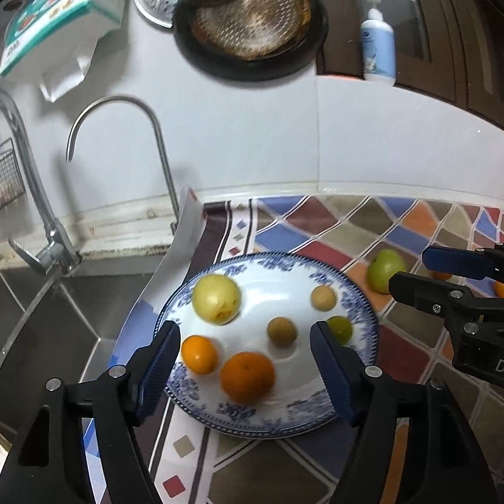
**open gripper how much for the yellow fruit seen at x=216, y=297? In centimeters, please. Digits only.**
4.7

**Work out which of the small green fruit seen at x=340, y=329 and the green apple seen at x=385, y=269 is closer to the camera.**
small green fruit

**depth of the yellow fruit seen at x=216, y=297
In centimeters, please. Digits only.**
21.3

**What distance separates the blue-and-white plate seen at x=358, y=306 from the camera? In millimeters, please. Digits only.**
221

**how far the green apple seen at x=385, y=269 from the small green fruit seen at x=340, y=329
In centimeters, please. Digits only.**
8.9

